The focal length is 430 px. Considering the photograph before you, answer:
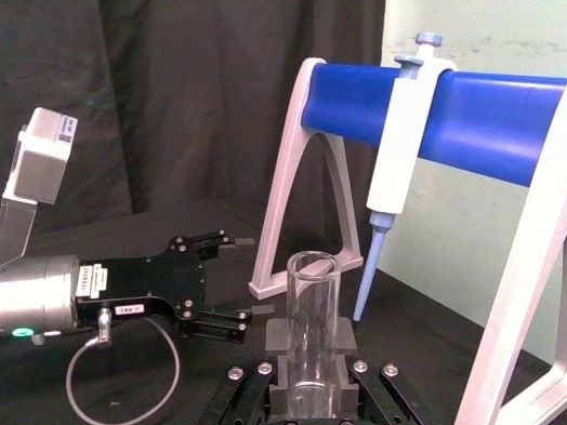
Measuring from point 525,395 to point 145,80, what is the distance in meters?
0.66

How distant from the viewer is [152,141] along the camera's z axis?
2.428 feet

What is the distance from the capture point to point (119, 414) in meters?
0.36

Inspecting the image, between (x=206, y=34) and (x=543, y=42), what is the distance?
0.53 m

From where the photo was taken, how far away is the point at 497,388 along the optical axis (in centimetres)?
28.2

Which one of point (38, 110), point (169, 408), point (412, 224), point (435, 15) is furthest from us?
point (412, 224)

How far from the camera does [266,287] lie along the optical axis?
0.53 metres

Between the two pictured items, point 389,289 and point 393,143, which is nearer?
point 393,143

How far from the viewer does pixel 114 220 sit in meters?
0.74

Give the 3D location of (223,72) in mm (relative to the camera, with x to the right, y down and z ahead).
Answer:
(-108, -252, 755)

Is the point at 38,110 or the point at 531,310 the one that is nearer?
the point at 38,110

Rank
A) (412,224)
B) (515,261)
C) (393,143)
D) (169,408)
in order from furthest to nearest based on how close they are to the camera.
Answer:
(412,224), (169,408), (393,143), (515,261)

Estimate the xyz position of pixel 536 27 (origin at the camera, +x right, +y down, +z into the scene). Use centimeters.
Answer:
(37.9, -27.8, 62.8)

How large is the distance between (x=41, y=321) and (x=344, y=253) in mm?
390

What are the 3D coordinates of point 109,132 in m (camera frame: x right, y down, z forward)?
(-0.286, -0.132, 0.691)

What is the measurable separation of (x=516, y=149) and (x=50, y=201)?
0.957 ft

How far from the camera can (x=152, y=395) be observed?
380 millimetres

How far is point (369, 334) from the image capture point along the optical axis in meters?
0.46

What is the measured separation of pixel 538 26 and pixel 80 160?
73.8 centimetres

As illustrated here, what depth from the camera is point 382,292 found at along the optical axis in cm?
53.5

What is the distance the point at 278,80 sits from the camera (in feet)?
2.63

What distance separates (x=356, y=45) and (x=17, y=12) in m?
0.56

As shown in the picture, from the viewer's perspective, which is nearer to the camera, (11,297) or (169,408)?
(11,297)
